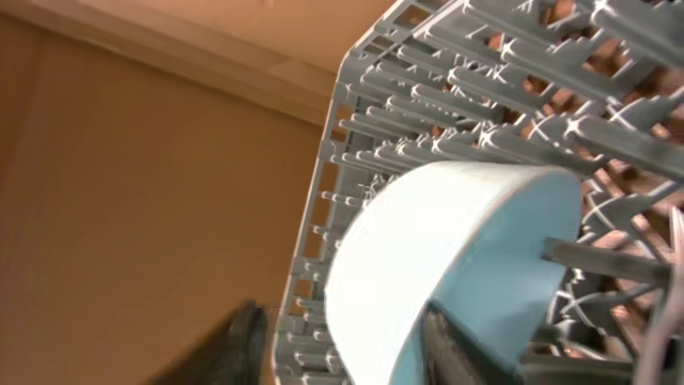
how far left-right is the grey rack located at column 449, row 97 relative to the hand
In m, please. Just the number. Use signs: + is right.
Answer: 0.093
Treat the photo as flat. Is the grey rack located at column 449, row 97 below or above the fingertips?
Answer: above
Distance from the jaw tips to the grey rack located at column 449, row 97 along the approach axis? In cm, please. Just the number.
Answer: 23.6
